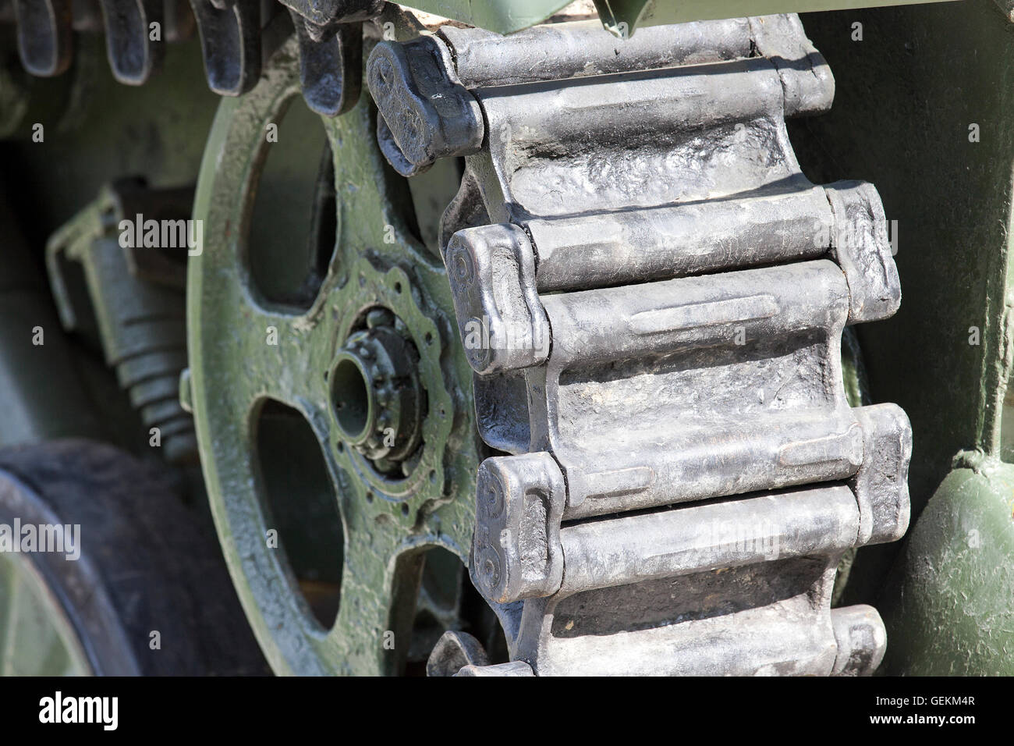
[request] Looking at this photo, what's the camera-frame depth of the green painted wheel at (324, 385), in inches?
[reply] 50.5 inches.
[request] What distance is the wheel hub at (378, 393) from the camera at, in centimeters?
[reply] 119.6 centimeters.
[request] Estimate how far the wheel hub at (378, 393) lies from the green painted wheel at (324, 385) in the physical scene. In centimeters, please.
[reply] 9.5 centimeters.
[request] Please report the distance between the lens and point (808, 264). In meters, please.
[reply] 1.054 meters.
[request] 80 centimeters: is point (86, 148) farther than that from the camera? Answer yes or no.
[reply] Yes.
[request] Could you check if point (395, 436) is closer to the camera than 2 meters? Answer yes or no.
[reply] Yes.
